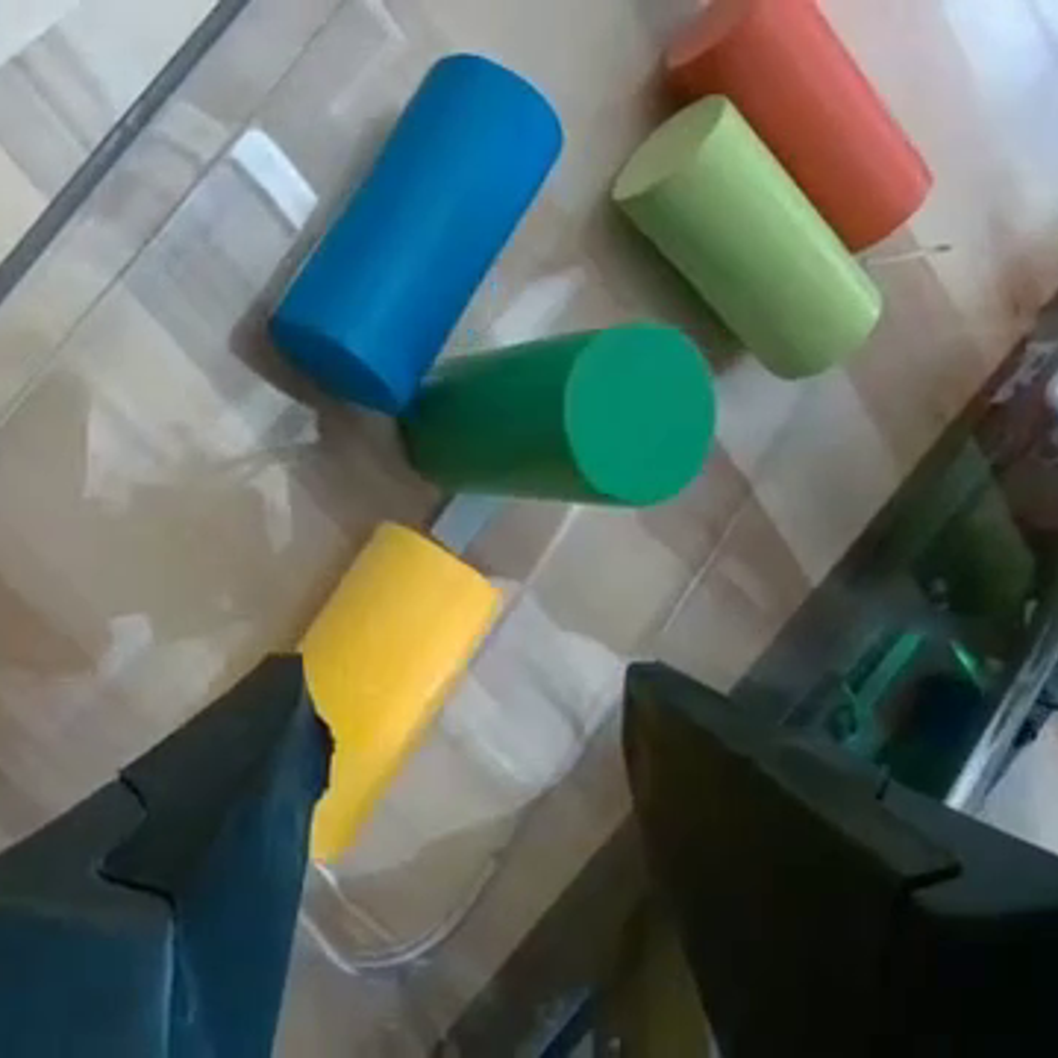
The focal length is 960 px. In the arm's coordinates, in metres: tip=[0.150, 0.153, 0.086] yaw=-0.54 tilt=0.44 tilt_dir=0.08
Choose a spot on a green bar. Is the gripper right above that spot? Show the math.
Green bar: pixel (565, 415)
Where the gripper would land: (275, 576)
Error right in the picture ≈ 0.028 m
Error up in the picture ≈ 0.032 m
Picture right, in the arm's axes = (cos(yaw), sin(yaw)) = (cos(-0.54), sin(-0.54)) = (0.858, -0.514)
Picture up, in the arm's axes = (-sin(yaw), cos(yaw)) = (0.514, 0.858)
Move = error right × picture right + error up × picture up = 0.028 × (0.858, -0.514) + 0.032 × (0.514, 0.858) = (0.040, 0.013) m
Goal = tip + move = (0.150, 0.153) + (0.040, 0.013) = (0.190, 0.166) m
Length of the move = √(0.040² + 0.013²) = 0.042 m
Lined up (within 0.02 m)? 0.042 ≥ 0.02, so no
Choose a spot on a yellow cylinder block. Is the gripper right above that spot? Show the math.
Yellow cylinder block: pixel (395, 633)
Where the gripper would land: (275, 576)
Error right in the picture ≈ 0.016 m
Error up in the picture ≈ -0.007 m
Picture right, in the arm's axes = (cos(yaw), sin(yaw)) = (cos(-0.54), sin(-0.54)) = (0.858, -0.514)
Picture up, in the arm's axes = (-sin(yaw), cos(yaw)) = (0.514, 0.858)
Move = error right × picture right + error up × picture up = 0.016 × (0.858, -0.514) + (-0.007) × (0.514, 0.858) = (0.010, -0.014) m
Goal = tip + move = (0.150, 0.153) + (0.010, -0.014) = (0.160, 0.139) m
Length of the move = √(0.010² + (-0.014)²) = 0.017 m
Lined up (within 0.02 m)? 0.017 < 0.02, so yes
